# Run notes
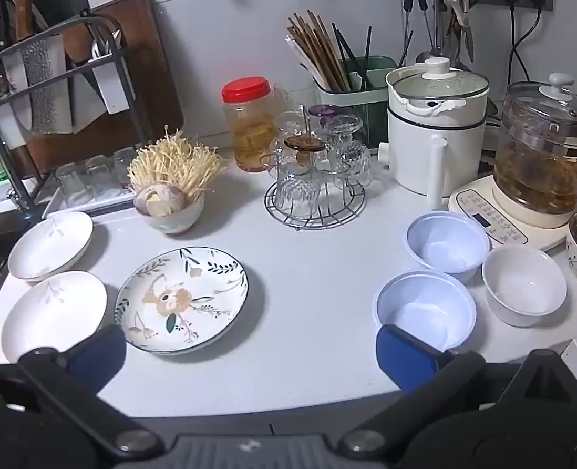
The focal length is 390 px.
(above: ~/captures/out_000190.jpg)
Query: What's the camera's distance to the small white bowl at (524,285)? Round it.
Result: Approx. 18 inches
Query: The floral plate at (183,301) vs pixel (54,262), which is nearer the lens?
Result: The floral plate at (183,301)
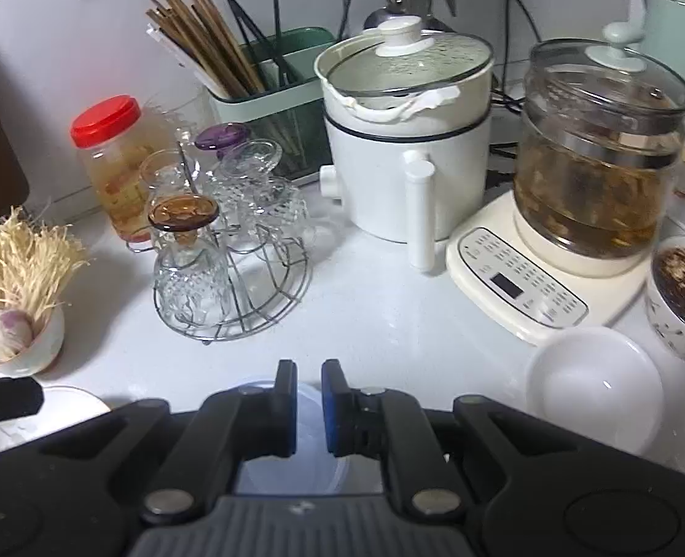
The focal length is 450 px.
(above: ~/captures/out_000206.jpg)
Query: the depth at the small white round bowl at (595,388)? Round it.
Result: Approx. 13 inches
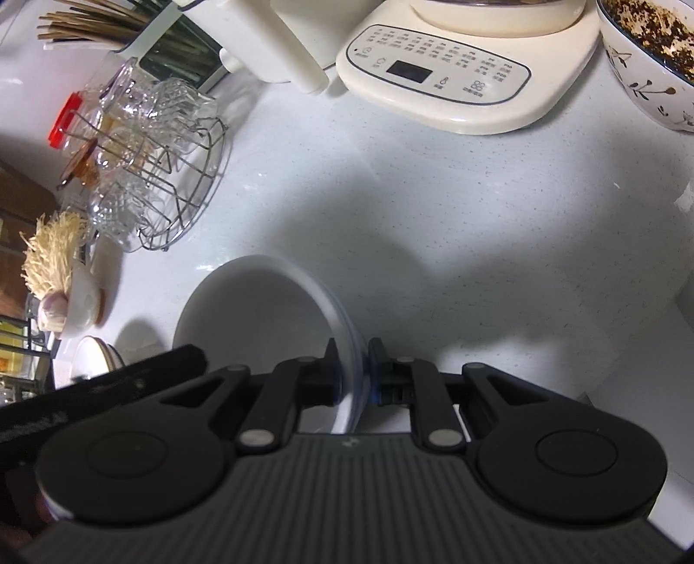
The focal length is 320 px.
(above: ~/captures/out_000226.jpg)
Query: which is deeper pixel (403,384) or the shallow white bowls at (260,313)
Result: The shallow white bowls at (260,313)
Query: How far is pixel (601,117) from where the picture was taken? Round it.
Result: Approx. 6 inches
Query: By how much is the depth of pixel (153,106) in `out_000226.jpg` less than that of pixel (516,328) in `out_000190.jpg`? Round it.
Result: 7 inches
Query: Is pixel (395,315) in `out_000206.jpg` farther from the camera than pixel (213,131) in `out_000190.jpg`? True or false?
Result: False
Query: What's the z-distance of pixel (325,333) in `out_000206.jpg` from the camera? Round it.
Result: Approx. 16 inches
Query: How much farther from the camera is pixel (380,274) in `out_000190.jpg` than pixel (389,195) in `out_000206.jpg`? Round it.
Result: 3 inches
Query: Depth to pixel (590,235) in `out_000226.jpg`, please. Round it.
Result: Approx. 6 inches
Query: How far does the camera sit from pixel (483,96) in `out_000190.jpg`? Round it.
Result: Approx. 20 inches
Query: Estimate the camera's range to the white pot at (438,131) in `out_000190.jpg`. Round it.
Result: Approx. 21 inches
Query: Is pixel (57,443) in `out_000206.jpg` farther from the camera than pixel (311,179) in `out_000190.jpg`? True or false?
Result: False
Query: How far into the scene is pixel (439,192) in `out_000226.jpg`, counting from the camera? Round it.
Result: Approx. 7 inches
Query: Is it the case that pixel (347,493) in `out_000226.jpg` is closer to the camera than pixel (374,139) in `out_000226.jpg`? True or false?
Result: True
